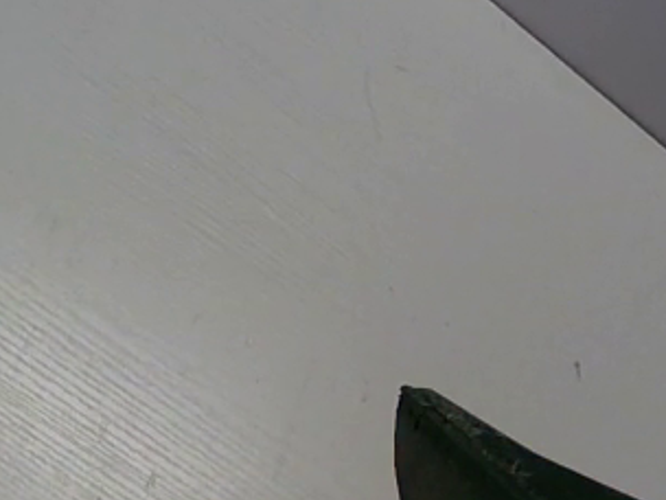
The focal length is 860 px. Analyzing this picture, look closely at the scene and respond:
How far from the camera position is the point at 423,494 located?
5.22 inches

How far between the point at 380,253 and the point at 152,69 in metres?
0.152

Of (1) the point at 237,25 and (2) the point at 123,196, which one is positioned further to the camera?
(1) the point at 237,25

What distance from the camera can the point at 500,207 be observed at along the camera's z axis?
0.515 m

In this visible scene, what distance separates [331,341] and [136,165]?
13.1cm

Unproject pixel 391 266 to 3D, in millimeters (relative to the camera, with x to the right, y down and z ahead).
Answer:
(29, 9, 469)

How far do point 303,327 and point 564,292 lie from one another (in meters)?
0.170

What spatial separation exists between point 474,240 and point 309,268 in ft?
0.346

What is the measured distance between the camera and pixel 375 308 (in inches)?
18.04

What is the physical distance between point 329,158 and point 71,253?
0.496 feet

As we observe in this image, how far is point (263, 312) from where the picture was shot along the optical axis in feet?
1.399

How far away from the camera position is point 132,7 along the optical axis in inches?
17.08

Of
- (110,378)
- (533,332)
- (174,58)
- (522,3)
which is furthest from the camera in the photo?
(522,3)

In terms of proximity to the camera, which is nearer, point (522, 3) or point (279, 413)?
point (279, 413)

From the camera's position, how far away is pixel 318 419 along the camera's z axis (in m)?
0.426

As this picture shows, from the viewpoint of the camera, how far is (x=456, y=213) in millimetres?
499

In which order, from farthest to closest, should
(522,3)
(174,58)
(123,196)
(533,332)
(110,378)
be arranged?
1. (522,3)
2. (533,332)
3. (174,58)
4. (123,196)
5. (110,378)

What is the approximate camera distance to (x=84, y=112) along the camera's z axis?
0.407 meters

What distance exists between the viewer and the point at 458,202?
501 mm

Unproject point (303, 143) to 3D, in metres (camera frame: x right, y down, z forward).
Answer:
(-0.017, -0.056, 0.462)

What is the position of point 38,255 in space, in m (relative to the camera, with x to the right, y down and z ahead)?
(-0.134, 0.002, 0.378)

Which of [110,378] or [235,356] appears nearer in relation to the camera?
[110,378]

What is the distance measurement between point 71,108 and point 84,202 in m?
0.047
